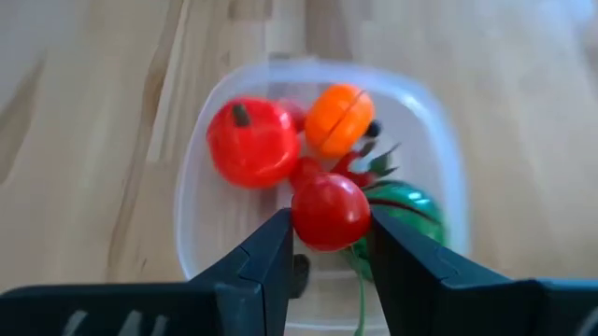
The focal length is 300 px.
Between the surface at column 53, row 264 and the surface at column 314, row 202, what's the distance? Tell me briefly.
I'd say 7.9 inches.
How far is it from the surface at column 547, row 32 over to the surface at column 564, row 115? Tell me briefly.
Around 4.2 inches.
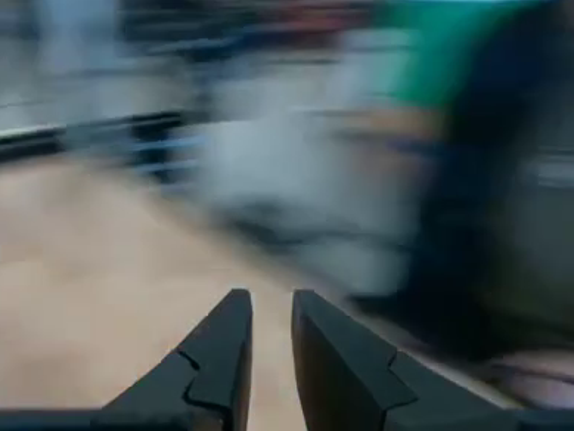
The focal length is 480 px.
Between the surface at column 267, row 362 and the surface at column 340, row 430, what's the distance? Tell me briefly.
I'd say 10.0 inches.
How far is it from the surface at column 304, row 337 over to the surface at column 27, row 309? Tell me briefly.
Around 14.0 inches.
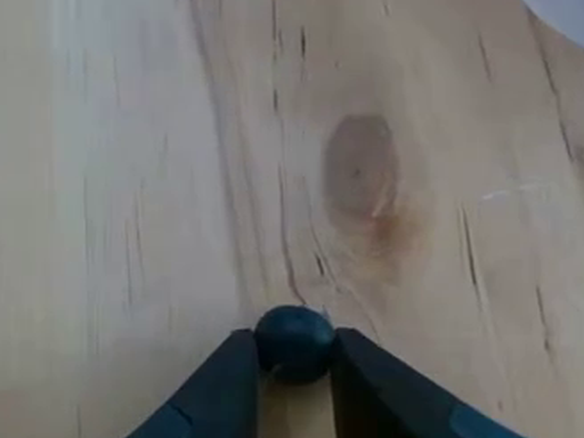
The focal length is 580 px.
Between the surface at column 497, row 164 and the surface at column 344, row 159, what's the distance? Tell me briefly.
I'd say 1.3 inches.
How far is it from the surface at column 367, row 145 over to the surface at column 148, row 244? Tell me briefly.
Around 2.1 inches.
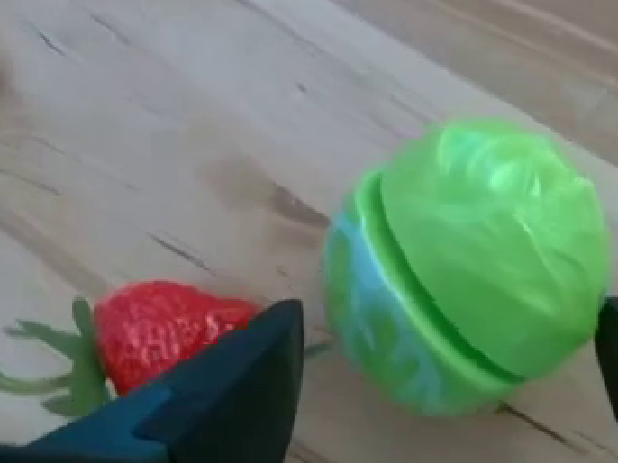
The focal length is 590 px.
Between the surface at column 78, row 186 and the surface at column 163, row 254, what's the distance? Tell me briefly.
I'd say 1.2 inches.
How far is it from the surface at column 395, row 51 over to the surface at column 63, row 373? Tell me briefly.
Around 4.5 inches.
